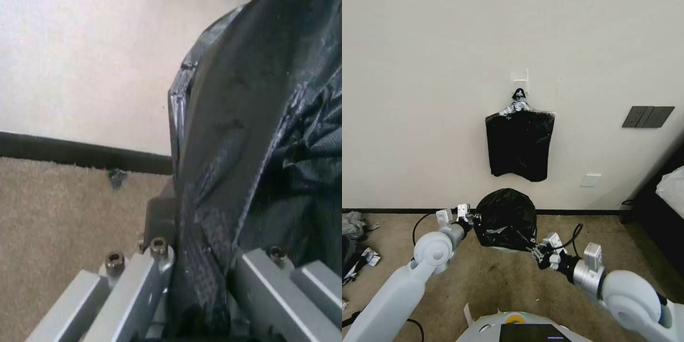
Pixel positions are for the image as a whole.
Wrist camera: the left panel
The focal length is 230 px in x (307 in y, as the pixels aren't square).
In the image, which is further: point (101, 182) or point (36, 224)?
point (101, 182)

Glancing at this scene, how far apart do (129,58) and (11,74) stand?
7.49 inches

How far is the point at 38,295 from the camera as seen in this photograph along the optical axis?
1.310ft

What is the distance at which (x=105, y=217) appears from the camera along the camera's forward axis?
510mm

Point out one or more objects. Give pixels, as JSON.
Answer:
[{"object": "film", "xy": [202, 266]}]

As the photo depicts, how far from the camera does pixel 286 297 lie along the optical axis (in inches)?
2.87

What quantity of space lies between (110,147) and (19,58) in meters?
0.225

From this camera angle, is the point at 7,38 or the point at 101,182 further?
the point at 101,182

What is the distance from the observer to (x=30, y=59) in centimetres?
35.0

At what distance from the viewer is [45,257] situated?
43.0 centimetres

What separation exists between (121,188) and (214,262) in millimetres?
484

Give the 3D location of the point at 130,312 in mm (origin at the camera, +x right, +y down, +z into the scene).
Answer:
(-13, 33, 71)

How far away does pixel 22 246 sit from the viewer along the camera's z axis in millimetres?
422

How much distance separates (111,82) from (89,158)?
0.581 ft

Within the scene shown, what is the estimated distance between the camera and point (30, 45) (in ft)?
1.095

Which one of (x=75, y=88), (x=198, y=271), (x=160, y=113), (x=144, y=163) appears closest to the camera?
(x=198, y=271)

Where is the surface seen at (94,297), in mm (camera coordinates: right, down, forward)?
(-27, 34, 81)

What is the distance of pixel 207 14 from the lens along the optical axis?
1.158 feet
